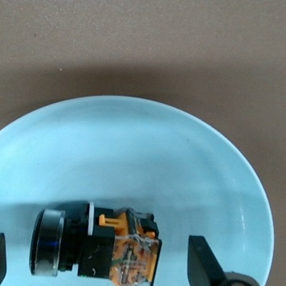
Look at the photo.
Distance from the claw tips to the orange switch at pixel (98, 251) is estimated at 7 mm.
